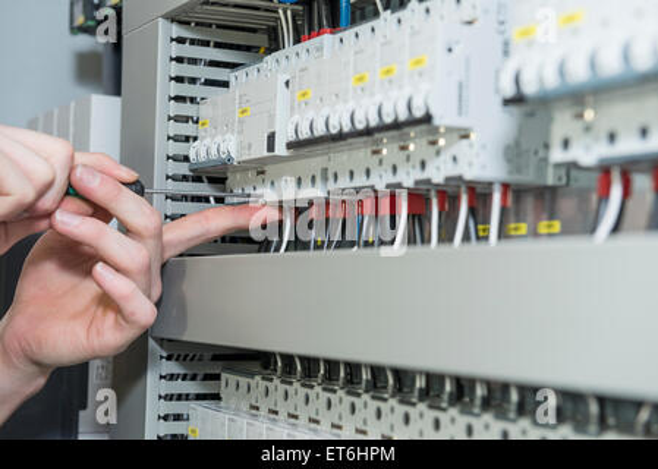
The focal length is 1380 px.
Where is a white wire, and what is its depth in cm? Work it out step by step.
Pixel: (611, 207)
Endpoints: (601, 242), (620, 169)
Size in the image = sqrt((620 - 601)**2 + (242 - 169)**2) = 75 px
Actual size ~ 4.7 cm
Depth = focal length * actual size / size in the image = 1380 * 4.7 / 75 = 86.5 cm
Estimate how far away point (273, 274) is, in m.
0.963
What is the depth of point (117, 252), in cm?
99.6
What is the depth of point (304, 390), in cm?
109.8
